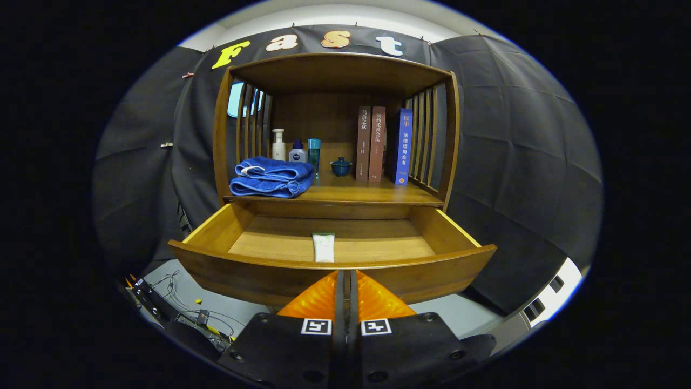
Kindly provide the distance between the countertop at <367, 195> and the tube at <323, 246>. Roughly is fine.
Around 17 centimeters, point to point.
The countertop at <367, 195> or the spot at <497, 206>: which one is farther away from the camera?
The farther one is the spot at <497, 206>.
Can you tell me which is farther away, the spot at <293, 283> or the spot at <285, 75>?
The spot at <285, 75> is further away.
